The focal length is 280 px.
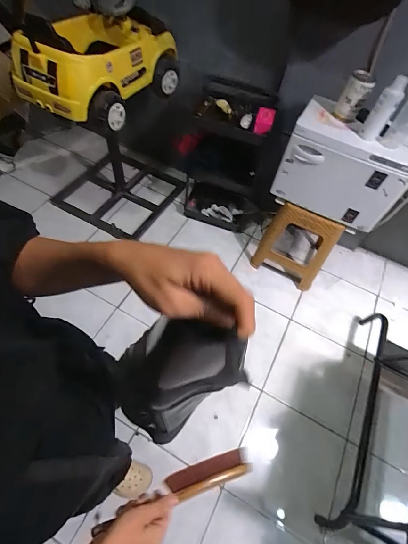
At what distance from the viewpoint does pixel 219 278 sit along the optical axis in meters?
0.217

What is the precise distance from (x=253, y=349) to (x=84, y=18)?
161.9cm

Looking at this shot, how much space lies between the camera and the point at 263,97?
128.5cm

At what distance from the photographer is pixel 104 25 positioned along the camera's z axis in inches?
48.18

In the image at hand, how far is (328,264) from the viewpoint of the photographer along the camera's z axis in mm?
1693

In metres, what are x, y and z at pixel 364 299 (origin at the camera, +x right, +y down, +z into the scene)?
(0.920, 0.155, 1.614)

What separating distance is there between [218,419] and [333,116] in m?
1.298

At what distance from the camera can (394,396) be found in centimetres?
126.5

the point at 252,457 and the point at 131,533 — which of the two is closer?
the point at 131,533

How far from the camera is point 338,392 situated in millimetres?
1281

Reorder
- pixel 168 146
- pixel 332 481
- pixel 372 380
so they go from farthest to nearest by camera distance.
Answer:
pixel 168 146, pixel 372 380, pixel 332 481

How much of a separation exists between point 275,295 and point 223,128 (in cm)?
86.9

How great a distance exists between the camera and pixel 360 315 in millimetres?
1540

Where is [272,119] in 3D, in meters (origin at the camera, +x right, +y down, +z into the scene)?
(0.310, -0.692, 1.286)

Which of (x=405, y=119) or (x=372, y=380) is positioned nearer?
(x=405, y=119)

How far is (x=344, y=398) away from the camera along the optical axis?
49.88 inches

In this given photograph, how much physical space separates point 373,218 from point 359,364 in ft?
2.315

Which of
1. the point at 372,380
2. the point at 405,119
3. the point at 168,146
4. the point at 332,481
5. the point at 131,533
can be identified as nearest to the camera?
the point at 131,533

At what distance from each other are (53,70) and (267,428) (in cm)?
157.2

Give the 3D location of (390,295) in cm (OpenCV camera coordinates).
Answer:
(109.6, 14.0, 166.0)

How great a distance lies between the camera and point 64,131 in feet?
6.428

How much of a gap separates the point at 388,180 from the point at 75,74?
1171mm

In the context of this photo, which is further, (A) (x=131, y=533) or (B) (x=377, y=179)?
(B) (x=377, y=179)
